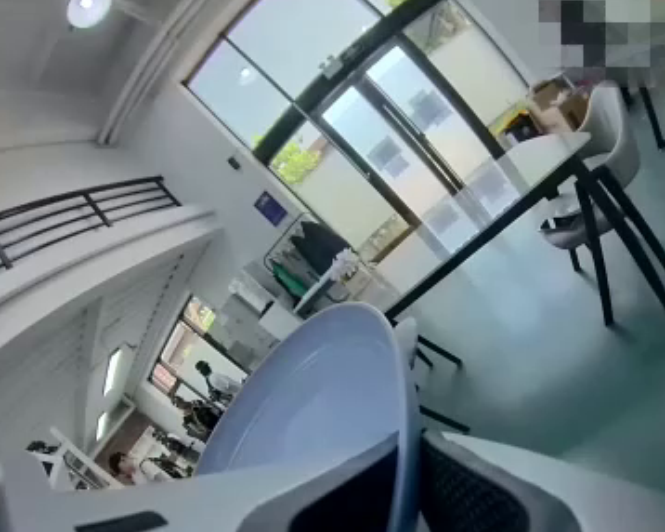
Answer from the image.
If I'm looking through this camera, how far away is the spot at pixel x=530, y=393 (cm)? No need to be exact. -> It's 87 centimeters away.
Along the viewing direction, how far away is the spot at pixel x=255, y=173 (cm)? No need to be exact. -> About 386 centimeters from the camera.
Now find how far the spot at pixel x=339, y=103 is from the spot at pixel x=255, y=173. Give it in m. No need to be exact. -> ~1.45 meters
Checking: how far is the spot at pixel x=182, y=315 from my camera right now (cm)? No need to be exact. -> Somewhere near 533 centimeters.
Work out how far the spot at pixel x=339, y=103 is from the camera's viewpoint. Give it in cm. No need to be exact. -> The camera is 366 centimeters from the spot at pixel x=339, y=103.
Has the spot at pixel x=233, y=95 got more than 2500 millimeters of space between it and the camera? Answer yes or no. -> yes
